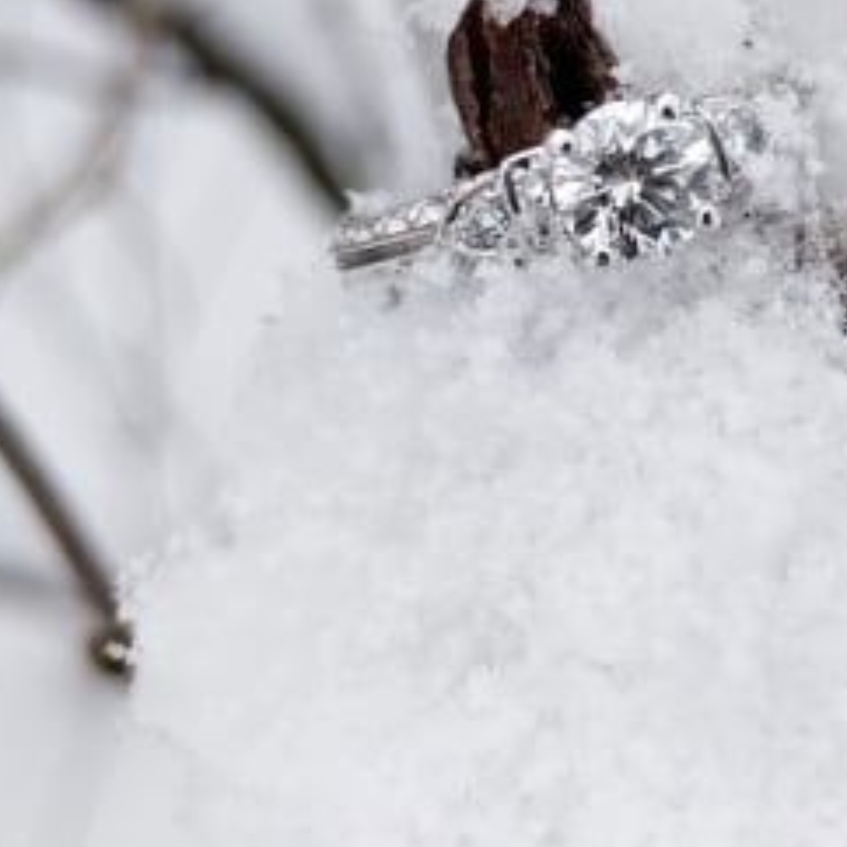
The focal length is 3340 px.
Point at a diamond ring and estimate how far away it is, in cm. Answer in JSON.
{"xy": [582, 190], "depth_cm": 12.8}
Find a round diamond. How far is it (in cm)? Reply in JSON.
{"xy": [635, 180], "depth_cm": 12.7}
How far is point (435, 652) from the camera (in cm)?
12.5
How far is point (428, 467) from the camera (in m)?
0.13
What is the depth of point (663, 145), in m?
0.13
